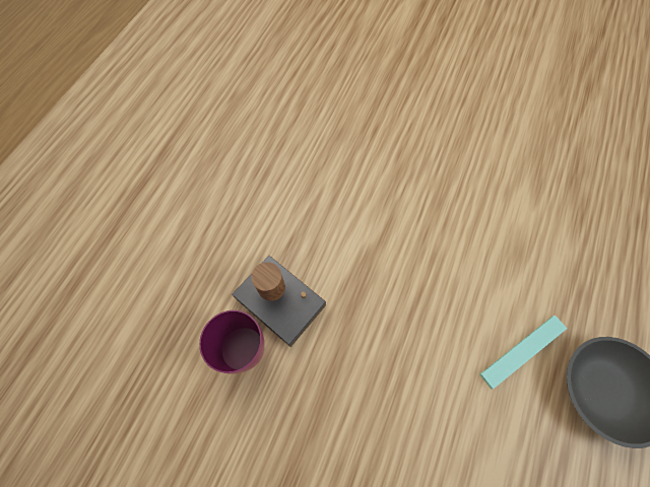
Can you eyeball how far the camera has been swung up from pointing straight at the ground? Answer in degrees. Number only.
23
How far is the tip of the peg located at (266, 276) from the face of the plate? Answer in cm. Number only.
3.3
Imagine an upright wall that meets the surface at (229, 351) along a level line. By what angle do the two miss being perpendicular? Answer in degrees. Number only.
0
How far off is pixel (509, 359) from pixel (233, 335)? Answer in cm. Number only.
23.8
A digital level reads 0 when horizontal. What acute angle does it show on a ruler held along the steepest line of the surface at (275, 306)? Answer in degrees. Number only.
0
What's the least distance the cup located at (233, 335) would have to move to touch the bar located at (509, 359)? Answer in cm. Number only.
18.3
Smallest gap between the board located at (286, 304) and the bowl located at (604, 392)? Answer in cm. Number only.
20.3
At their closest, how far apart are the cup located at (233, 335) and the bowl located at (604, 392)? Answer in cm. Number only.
24.3
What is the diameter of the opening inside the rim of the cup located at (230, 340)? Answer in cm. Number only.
4.4
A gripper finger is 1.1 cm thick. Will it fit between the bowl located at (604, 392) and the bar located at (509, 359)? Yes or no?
yes
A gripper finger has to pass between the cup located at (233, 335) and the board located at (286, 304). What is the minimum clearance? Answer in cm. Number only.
0.7
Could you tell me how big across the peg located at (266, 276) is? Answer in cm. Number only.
2.4
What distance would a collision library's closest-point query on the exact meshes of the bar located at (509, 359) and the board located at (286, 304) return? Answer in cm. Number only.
14.3
